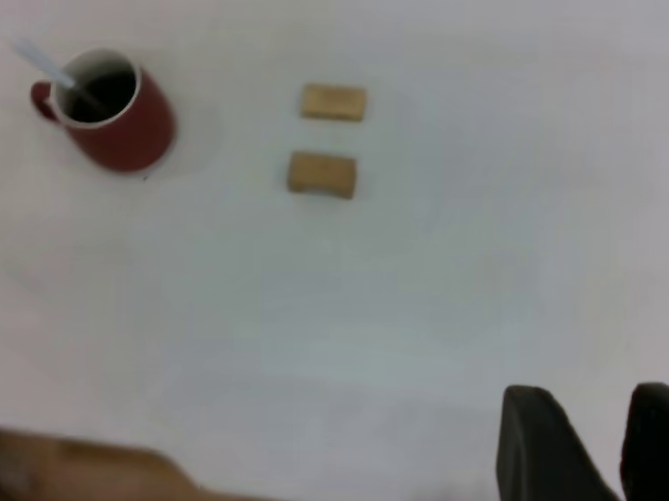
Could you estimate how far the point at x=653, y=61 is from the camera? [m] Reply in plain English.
From the viewpoint of this photo, the point at x=653, y=61 is 0.656 m away.
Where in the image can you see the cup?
x=118, y=123
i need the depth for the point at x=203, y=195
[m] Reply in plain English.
The camera sees the point at x=203, y=195 at a depth of 0.626 m.
